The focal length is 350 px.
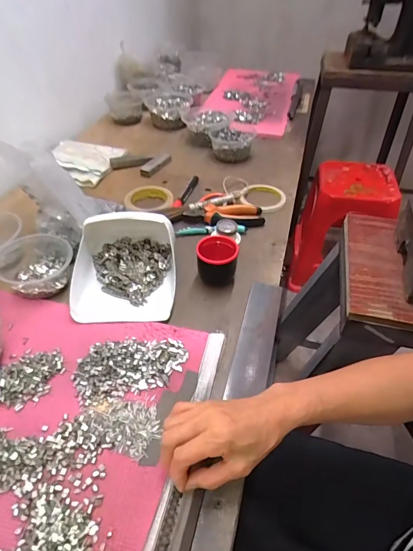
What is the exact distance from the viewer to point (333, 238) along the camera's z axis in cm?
175.6

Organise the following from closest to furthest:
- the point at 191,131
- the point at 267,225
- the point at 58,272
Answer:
the point at 58,272
the point at 267,225
the point at 191,131

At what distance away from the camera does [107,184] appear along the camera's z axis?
79.2 cm

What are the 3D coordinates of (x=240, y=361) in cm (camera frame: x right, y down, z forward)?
(4.5, 11.4, 46.0)

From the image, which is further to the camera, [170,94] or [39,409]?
[170,94]

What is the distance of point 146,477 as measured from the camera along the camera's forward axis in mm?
354

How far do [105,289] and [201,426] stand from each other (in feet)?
0.977

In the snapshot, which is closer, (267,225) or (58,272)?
(58,272)

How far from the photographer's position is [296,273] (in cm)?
148.0

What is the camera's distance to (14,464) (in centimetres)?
35.9

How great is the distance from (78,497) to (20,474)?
69 millimetres

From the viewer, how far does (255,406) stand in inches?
13.65

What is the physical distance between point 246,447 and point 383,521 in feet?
1.098

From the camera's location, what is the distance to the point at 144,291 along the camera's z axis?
21.16 inches

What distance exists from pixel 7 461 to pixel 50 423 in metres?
0.053

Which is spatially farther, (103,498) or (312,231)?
(312,231)

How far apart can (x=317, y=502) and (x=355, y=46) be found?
161.2 centimetres

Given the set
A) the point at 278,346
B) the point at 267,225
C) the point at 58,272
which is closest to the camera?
the point at 58,272

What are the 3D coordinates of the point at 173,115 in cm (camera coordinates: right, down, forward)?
(-9.1, -43.7, 99.4)

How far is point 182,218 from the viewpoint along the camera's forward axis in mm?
688

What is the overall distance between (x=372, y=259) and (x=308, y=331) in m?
0.455

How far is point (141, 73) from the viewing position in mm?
1114

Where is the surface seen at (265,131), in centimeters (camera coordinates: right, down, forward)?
(16.0, -38.6, 97.0)
